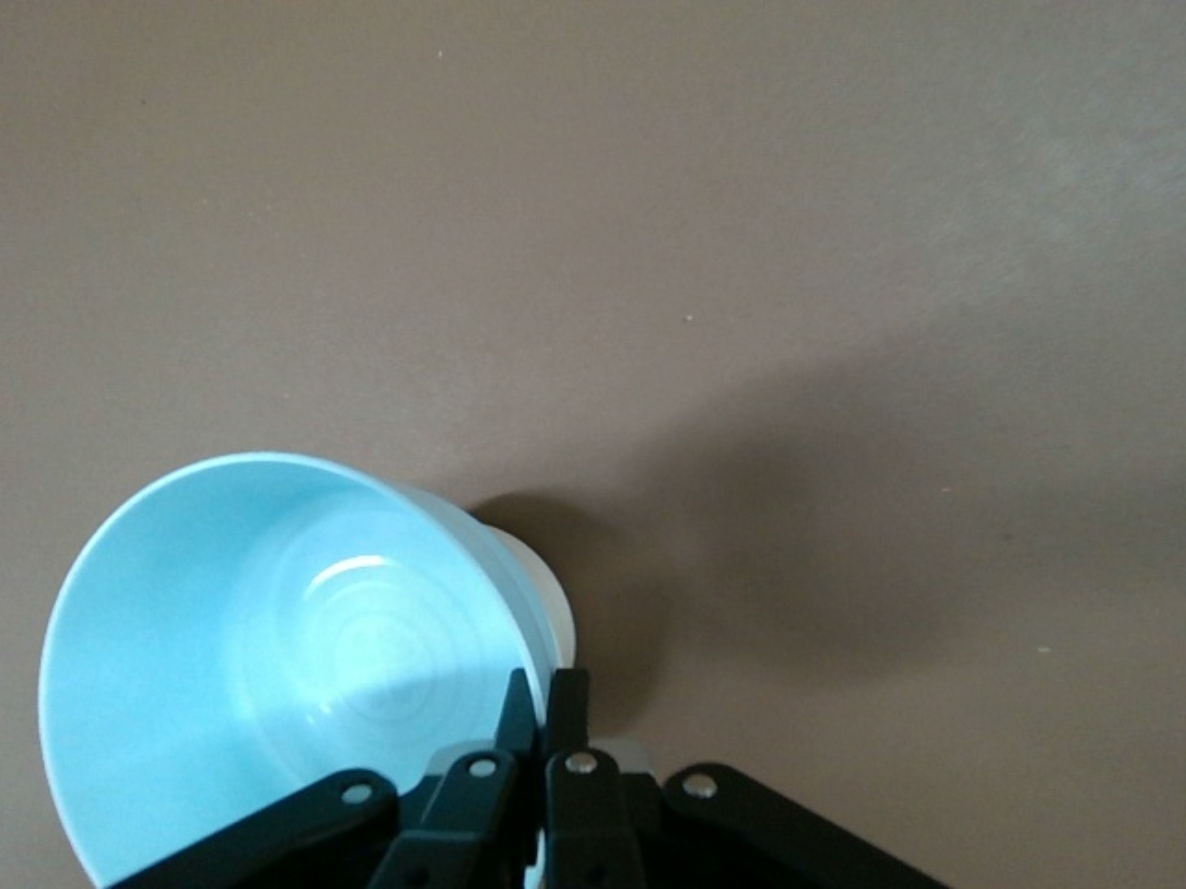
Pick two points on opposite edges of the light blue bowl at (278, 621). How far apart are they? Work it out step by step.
Actual size ≈ 16.9 cm
Opposite edges: (39, 709), (533, 554)
Size in the image = √((533 − 39)² + (709 − 554)²) = 518 px
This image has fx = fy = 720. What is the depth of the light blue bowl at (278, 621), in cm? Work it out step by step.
Depth = focal length × actual size ÷ size in the image = 720 × 16.9 ÷ 518 = 23.5 cm
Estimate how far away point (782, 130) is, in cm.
25.7
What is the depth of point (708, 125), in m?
0.265
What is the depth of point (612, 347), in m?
0.289
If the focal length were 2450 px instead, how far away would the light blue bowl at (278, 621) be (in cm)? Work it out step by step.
Depth = focal length × actual size ÷ size in the image = 2450 × 16.9 ÷ 518 = 79.9 cm
